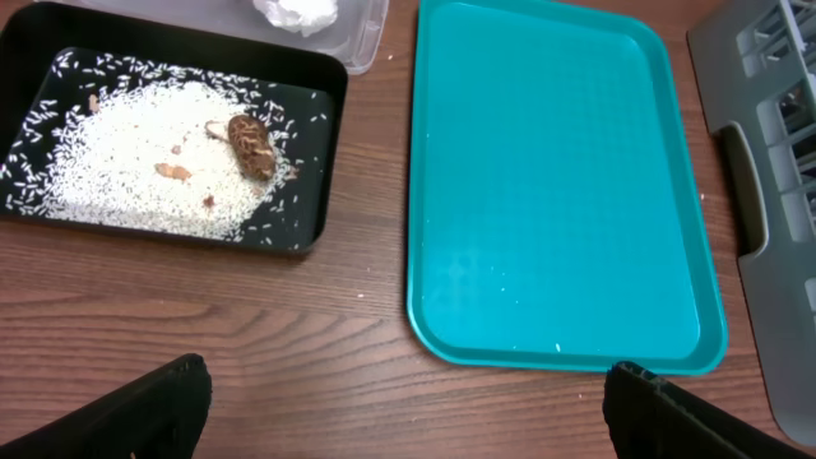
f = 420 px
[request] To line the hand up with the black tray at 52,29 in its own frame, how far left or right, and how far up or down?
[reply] left by 30.3 centimetres / up by 7.2 centimetres
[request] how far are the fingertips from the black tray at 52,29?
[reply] about 44.3 centimetres
